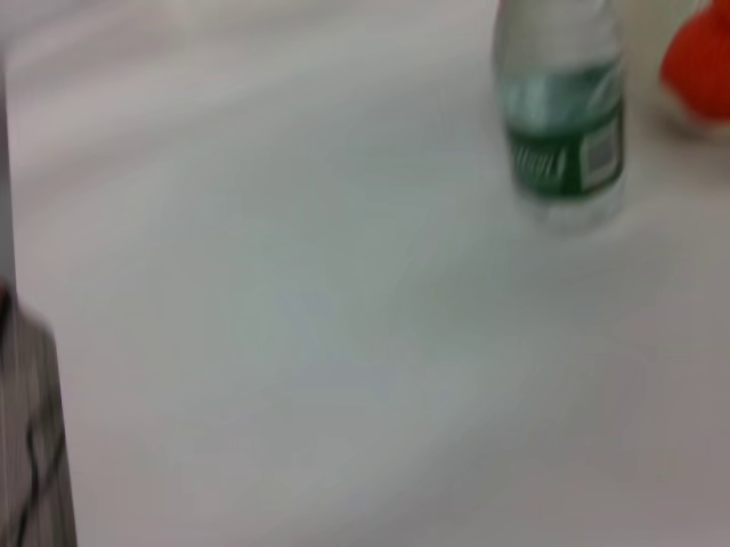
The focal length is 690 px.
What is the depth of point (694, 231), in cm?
35.6
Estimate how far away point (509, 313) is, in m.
0.356
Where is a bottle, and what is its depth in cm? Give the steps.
Position in the image: (559, 59)
Edge pixels: (503, 115), (622, 113)
Span in pixels = sqrt((622 - 503)^2 + (115 - 113)^2) = 119 px
True span ≈ 5.6 cm
Depth = focal length * true span / span in pixels = 690 * 5.6 / 119 = 32.5 cm
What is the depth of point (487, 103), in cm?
46.0
